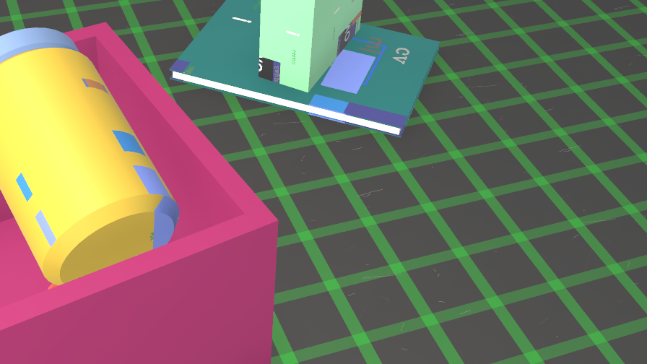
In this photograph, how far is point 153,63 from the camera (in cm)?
75.1

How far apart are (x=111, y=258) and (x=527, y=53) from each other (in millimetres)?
461

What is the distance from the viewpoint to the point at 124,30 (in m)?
0.79

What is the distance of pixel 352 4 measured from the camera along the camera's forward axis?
29.66 inches

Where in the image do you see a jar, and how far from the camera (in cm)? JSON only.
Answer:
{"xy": [74, 161], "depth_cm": 44.3}

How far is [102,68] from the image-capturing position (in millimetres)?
569

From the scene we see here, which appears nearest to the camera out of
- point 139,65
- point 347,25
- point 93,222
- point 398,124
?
point 93,222

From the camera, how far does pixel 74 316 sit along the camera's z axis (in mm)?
410

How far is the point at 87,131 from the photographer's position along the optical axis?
0.45m

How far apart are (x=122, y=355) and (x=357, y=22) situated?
41.8cm

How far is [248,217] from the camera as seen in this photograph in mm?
452

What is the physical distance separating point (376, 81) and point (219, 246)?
1.088 feet

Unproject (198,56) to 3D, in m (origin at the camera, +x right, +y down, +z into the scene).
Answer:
(-0.099, -0.099, 0.747)

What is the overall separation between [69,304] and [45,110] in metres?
0.10

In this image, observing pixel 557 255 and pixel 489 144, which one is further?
pixel 489 144

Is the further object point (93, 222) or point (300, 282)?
point (300, 282)

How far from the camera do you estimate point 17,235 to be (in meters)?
0.59

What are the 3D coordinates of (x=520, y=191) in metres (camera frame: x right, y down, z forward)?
(0.139, 0.006, 0.665)

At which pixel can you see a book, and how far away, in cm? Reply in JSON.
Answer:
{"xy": [344, 92], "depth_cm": 72.4}
